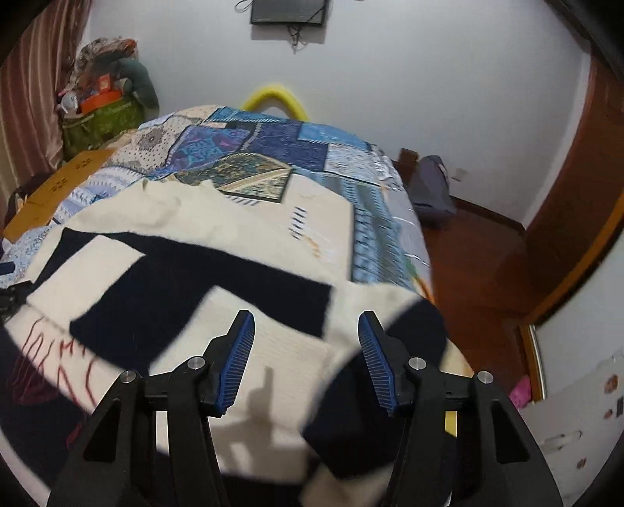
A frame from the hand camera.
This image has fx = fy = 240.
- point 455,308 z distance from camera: 0.904m
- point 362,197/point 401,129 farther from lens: point 401,129
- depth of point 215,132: 0.577m
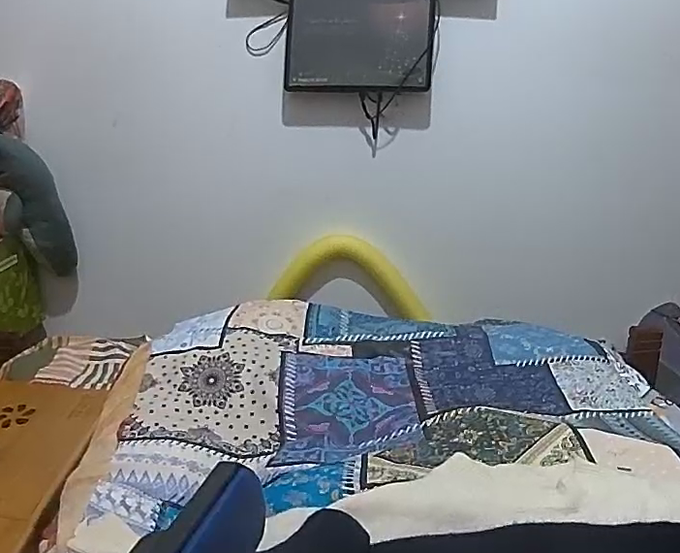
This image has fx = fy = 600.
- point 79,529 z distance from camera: 0.570m
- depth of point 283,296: 1.768m
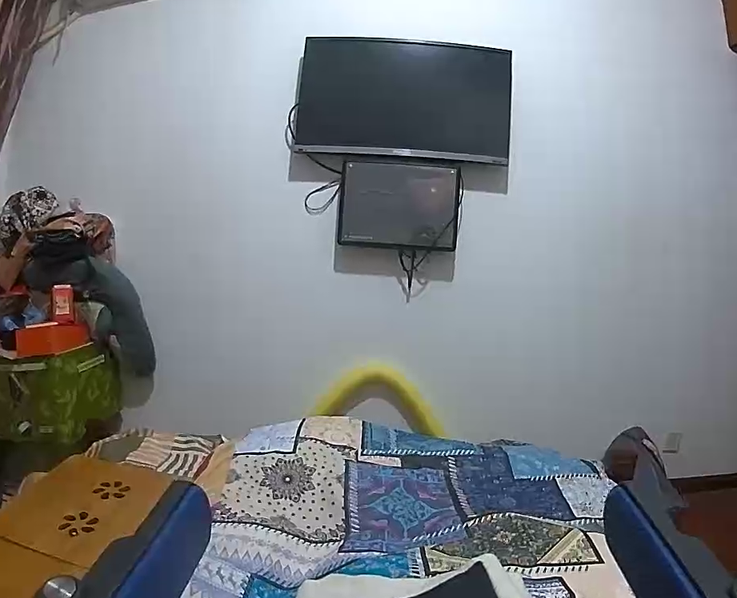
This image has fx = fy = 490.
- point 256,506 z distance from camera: 0.778m
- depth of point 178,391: 1.781m
